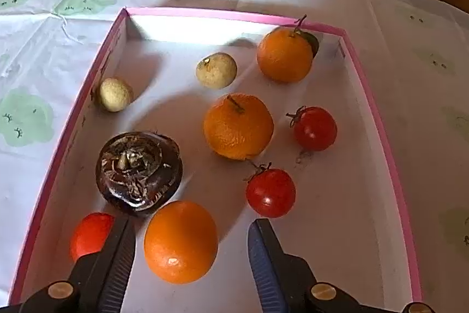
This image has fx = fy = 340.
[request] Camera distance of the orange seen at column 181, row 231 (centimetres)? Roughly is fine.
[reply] About 14 cm from the camera.
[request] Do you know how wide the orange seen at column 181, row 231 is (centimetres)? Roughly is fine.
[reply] roughly 3 cm
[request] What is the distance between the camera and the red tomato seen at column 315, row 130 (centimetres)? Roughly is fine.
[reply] Depth: 19 cm.
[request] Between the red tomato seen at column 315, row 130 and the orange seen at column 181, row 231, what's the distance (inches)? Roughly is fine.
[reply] That's roughly 4 in.
